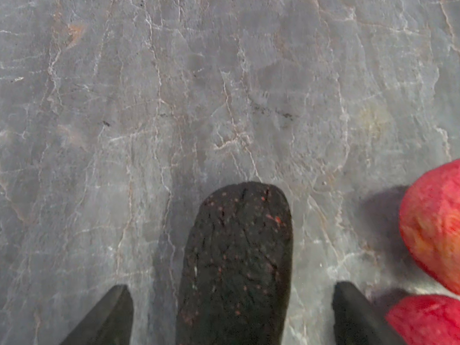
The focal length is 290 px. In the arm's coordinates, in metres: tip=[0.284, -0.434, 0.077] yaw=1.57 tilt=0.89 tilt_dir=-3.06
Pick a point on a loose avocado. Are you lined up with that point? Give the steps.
Loose avocado: at (237, 240)
Going straight down, the gripper lands at: (226, 300)
Offset right in the picture ≈ 0.005 m
Offset up in the picture ≈ 0.020 m
Picture right, in the arm's axes = (cos(yaw), sin(yaw)) = (cos(1.57), sin(1.57)) = (0.001, 1.000)
Picture up, in the arm's axes = (-sin(yaw), cos(yaw)) = (-1.000, 0.001)
Move = offset right × picture right + offset up × picture up = 0.005 × (0.001, 1.000) + 0.020 × (-1.000, 0.001) = (-0.020, 0.005) m
Target = tip + move = (0.284, -0.434) + (-0.020, 0.005) = (0.264, -0.429) m
Length of the move = √((-0.020)² + 0.005²) = 0.021 m
Lined up (within 0.02 m)? 0.021 ≥ 0.02, so no
